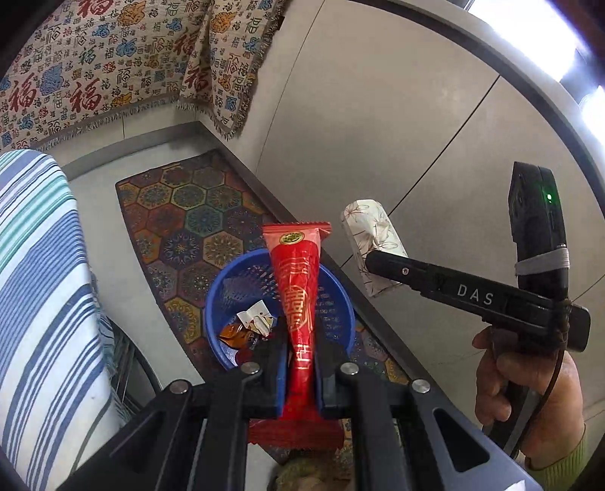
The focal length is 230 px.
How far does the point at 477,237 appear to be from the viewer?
350 millimetres

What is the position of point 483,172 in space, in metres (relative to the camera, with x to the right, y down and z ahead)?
(0.329, -0.156, 0.289)

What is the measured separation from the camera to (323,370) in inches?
3.13

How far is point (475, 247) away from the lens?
360mm

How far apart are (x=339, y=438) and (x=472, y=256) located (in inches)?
18.03

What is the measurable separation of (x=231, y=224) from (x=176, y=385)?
71.0 centimetres

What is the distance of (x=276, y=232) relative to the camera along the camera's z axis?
143 millimetres

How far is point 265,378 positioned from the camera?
0.075m

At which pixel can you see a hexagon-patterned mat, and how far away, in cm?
(182, 212), 68.7 cm

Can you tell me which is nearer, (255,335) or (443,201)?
(443,201)

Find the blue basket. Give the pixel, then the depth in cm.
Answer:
(216, 298), 36.6 cm

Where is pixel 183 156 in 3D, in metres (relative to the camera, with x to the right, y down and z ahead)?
(-0.482, -0.443, 0.829)

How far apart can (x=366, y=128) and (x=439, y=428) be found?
502 mm

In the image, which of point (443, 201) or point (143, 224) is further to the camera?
point (143, 224)

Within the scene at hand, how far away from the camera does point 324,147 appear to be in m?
0.510

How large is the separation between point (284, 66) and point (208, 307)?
60.1 cm

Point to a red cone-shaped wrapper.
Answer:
(297, 295)

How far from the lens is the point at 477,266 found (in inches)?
14.59

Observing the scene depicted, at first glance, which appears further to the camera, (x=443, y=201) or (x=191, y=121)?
(x=191, y=121)

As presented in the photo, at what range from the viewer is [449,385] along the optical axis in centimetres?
53.3
